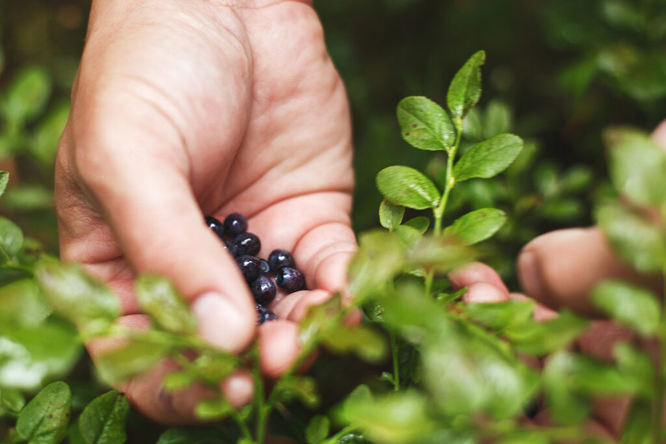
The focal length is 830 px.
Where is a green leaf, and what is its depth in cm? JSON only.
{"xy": [77, 296], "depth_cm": 17.4}
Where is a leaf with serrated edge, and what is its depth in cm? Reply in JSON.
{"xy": [466, 86], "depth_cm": 22.9}
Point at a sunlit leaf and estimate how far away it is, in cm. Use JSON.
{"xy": [488, 157], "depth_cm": 21.8}
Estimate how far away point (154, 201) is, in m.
0.209
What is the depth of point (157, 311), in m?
0.172
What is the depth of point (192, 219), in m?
0.210
